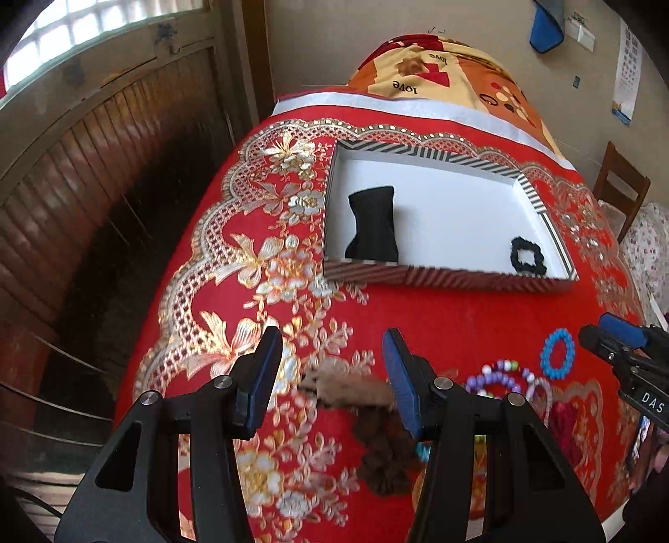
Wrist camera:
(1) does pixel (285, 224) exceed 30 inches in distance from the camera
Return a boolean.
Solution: false
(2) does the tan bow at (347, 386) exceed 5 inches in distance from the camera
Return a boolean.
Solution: true
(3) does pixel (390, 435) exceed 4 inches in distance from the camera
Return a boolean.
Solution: true
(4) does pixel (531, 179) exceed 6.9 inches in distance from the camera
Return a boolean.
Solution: true
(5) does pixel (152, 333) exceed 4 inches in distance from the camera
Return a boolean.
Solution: true
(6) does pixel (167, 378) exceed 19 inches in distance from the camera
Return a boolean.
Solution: false
